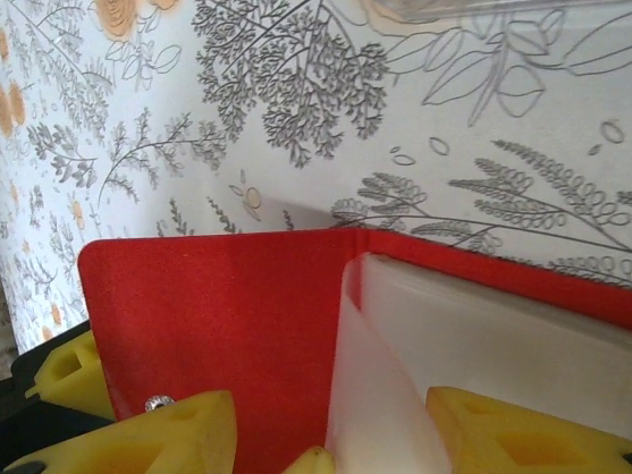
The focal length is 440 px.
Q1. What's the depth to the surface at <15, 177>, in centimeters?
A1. 35.8 centimeters.

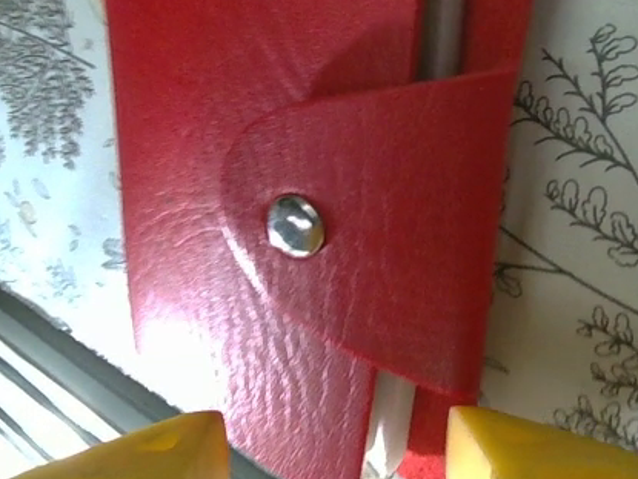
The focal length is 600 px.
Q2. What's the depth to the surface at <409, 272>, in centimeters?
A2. 8.0 centimeters.

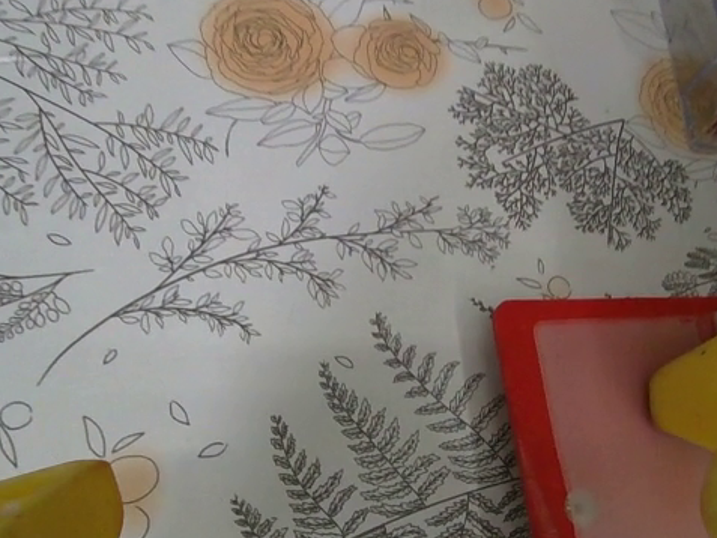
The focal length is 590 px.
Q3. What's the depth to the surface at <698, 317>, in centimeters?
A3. 17.1 centimeters.

